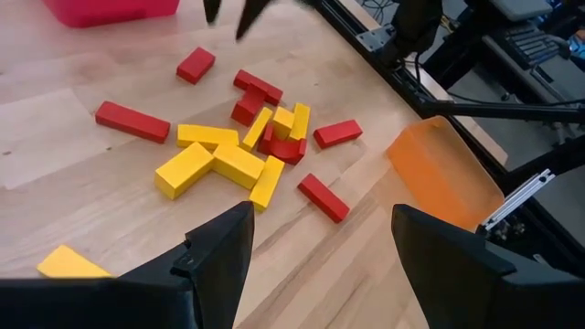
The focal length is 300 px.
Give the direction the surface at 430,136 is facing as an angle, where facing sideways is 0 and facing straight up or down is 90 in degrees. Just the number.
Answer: 84
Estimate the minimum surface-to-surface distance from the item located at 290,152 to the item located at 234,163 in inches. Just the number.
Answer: 1.7
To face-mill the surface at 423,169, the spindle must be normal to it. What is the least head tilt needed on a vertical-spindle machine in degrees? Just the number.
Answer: 90
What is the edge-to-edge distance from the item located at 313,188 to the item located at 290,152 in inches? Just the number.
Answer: 1.0
